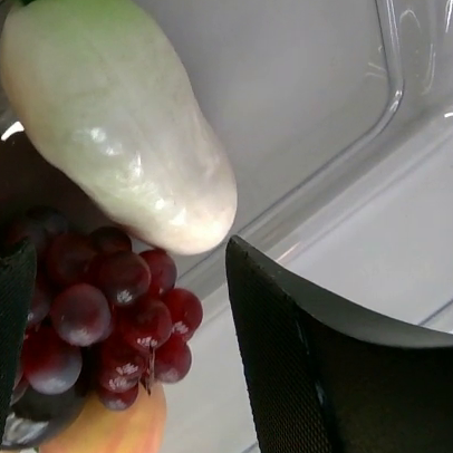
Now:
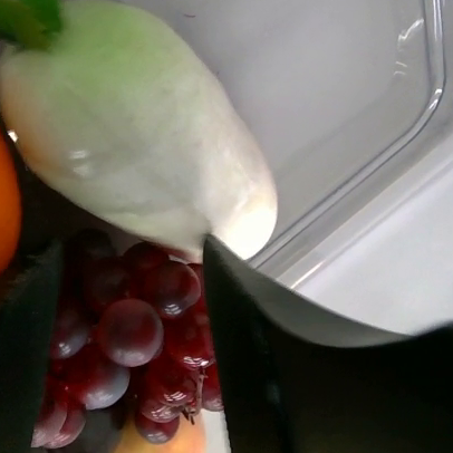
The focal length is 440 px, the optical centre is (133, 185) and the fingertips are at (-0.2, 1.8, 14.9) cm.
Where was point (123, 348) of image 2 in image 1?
[75, 331]
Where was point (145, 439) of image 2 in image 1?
[106, 406]
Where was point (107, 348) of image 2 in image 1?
[60, 330]
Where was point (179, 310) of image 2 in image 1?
[130, 297]
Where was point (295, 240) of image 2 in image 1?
[271, 222]
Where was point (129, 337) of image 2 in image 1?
[81, 321]
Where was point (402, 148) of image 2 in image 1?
[367, 145]
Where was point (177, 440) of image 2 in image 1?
[136, 410]
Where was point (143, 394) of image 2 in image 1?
[100, 366]
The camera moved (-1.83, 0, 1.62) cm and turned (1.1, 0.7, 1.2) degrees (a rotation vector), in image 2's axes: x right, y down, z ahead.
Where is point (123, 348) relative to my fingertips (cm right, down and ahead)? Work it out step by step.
Same point in image 1: (75, 331)
Lens distortion: small
Without the rotation = (75, 331) rotated by (-1.1, -0.7, -1.2) degrees = (72, 342)
Parallax in x = 72 − 123 = -51 px
Pixels from centre = 72 − 133 = -61 px
Depth = (focal length × move right − pixels from centre × move ahead) / parallax = (440 × (-1.83) − (-61) × 1.62) / (-51) = (-805.2 − (-98.82)) / (-51) = -706.38 / (-51) = 13.9 cm
Right of the camera = (x − centre x) × depth / focal length = (123 − 133) × 13.9 / 440 = -0.3 cm
Down from the camera = (y − centre y) × depth / focal length = (348 − 185) × 13.9 / 440 = 5.1 cm
From the fingertips = (right, down, depth) − fingertips = (-0.3, 5.1, 13.9) − (-0.2, 1.8, 14.9) = (-0.1, 3.3, -1.0) cm
Between the fingers? maybe
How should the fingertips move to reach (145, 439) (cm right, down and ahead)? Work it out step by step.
Same point in image 1: (106, 406)
Lens distortion: small
Without the rotation = (106, 406) rotated by (-1.1, -0.7, -1.2) degrees = (105, 417)
Parallax in x = 105 − 145 = -40 px
Pixels from centre = 105 − 133 = -28 px
Depth = (focal length × move right − pixels from centre × move ahead) / parallax = (440 × (-1.83) − (-28) × 1.62) / (-40) = (-805.2 − (-45.36)) / (-40) = -759.84 / (-40) = 19.0 cm
Right of the camera ≈ 0.6 cm
Down from the camera ≈ 11.2 cm
From the fingertips = (right, down, depth) − fingertips = (0.6, 11.2, 19.0) − (-0.2, 1.8, 14.9) = (0.8, 9.4, 4.1) cm
Between the fingers? no
